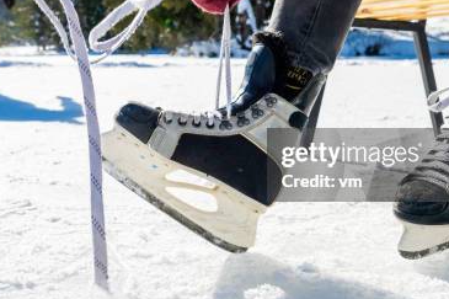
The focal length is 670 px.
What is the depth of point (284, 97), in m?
1.027
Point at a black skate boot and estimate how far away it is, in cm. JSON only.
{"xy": [214, 149], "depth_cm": 94.9}
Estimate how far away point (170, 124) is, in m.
0.952
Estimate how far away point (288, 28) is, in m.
1.038
